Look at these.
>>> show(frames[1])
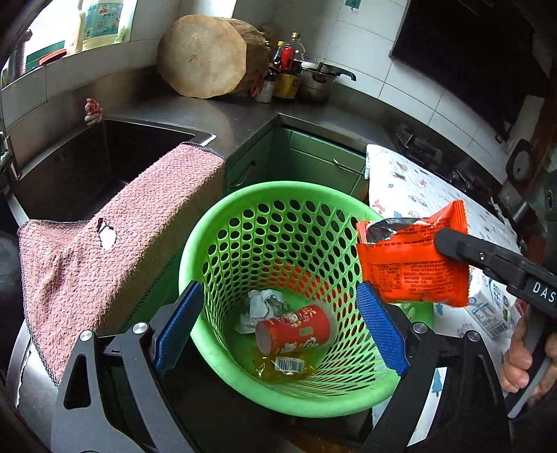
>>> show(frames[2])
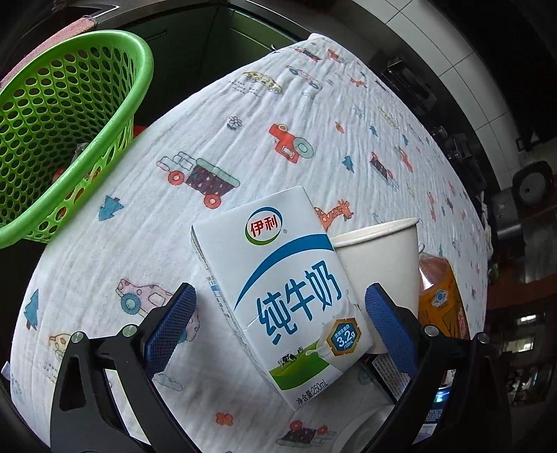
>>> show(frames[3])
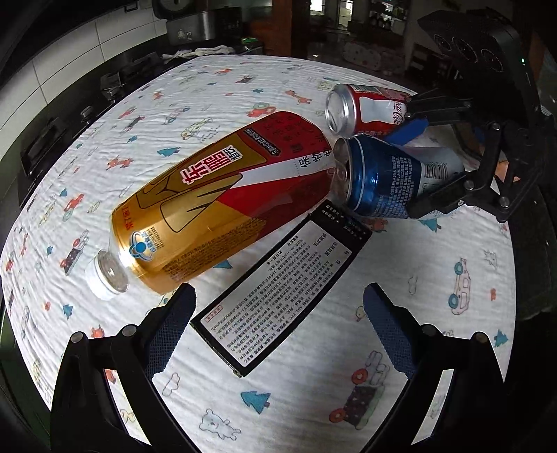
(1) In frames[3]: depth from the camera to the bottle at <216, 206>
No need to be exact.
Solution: Somewhere near 10 cm.
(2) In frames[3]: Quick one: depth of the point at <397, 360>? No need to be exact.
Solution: Around 7 cm.
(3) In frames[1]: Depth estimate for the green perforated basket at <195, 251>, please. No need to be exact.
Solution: 17 cm or so.
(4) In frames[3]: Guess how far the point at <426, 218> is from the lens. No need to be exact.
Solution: It's roughly 16 cm from the lens.
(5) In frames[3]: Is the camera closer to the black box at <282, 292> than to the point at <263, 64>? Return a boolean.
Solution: true
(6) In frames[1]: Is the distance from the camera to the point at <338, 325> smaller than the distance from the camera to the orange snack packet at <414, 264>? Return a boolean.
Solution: false
